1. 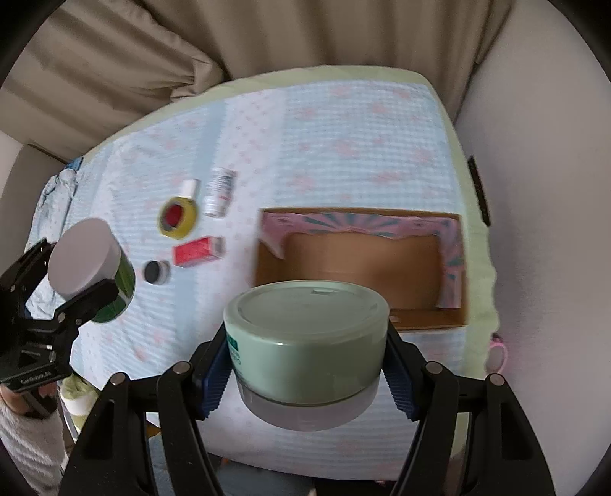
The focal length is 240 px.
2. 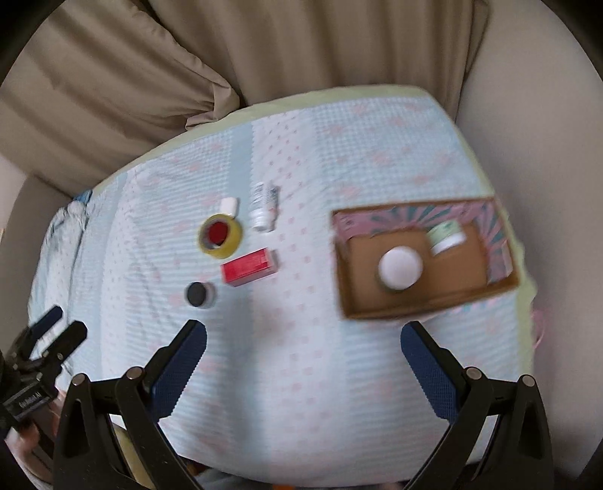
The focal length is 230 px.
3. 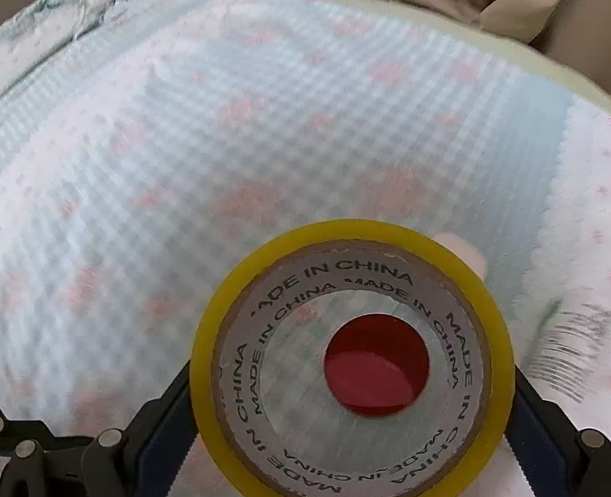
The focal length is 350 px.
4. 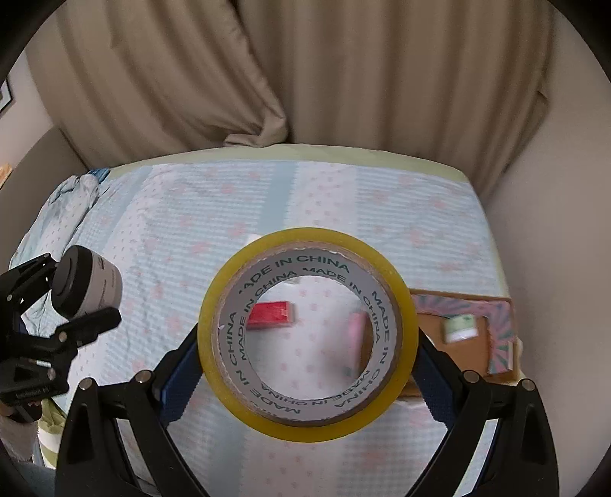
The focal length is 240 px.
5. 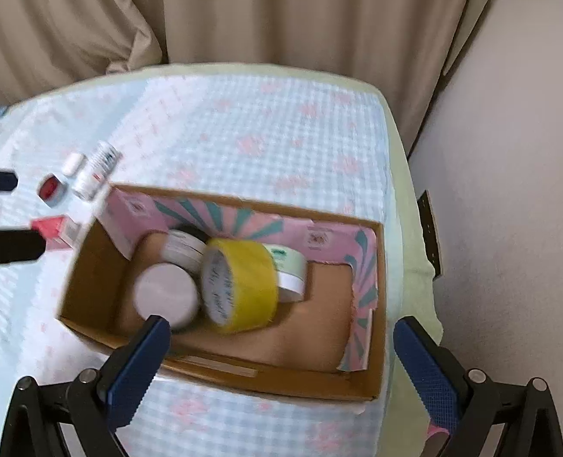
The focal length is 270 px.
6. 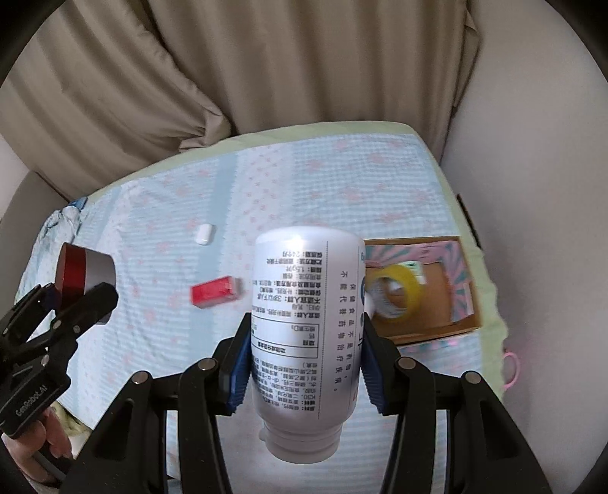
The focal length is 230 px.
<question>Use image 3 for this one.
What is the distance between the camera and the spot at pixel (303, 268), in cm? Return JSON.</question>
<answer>{"result_cm": 10.5}</answer>
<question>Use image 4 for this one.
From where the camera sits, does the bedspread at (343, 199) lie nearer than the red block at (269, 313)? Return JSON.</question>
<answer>{"result": false}</answer>
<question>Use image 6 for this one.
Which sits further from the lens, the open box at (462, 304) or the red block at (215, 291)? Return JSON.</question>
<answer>{"result": "red block"}</answer>
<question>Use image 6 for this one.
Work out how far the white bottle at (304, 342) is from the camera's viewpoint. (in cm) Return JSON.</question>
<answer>{"result_cm": 7.3}</answer>
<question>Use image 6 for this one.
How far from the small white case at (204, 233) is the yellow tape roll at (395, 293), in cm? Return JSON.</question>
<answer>{"result_cm": 46.3}</answer>
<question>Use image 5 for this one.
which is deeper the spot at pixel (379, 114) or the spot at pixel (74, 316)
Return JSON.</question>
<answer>{"result": "spot at pixel (379, 114)"}</answer>
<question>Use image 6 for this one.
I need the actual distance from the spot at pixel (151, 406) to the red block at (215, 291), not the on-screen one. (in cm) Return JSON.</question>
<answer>{"result_cm": 42.4}</answer>
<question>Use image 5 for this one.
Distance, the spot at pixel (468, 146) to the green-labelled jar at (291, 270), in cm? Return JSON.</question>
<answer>{"result_cm": 49.5}</answer>
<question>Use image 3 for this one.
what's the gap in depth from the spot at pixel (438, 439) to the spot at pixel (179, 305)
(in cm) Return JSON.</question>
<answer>{"result_cm": 13.6}</answer>
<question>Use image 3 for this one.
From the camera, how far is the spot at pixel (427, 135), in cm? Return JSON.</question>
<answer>{"result_cm": 27.2}</answer>
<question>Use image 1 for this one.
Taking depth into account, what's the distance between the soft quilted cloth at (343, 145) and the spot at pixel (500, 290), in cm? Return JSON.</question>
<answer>{"result_cm": 56.4}</answer>
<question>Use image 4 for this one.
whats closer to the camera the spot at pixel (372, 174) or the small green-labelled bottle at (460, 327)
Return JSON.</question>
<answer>{"result": "small green-labelled bottle at (460, 327)"}</answer>
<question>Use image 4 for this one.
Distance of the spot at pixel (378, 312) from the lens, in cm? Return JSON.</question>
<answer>{"result_cm": 9.6}</answer>
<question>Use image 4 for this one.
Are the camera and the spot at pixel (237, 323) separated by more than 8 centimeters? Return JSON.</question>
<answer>{"result": true}</answer>
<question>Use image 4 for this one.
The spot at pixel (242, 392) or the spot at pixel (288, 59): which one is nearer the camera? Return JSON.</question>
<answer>{"result": "spot at pixel (242, 392)"}</answer>
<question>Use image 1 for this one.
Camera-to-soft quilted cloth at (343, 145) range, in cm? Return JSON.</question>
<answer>{"result_cm": 45.7}</answer>
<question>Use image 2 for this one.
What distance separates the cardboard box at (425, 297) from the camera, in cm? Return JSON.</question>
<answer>{"result_cm": 37.4}</answer>
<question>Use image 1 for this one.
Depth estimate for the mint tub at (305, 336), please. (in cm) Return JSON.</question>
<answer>{"result_cm": 7.2}</answer>
